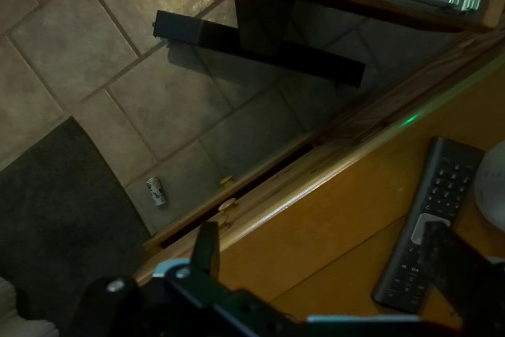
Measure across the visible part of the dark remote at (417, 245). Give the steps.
True span ≈ 18.5 cm
Endpoints: (393, 308), (459, 143)
Apparent span = √((459 - 393)² + (308 - 143)²) = 178 px
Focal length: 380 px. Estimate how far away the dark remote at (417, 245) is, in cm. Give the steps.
Depth = focal length × true span / apparent span = 380 × 18.5 / 178 = 39.5 cm
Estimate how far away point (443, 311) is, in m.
0.43
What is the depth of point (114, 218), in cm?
128.0
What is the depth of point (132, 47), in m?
1.19
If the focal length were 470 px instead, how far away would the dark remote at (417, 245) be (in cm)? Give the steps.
Depth = focal length × true span / apparent span = 470 × 18.5 / 178 = 48.8 cm
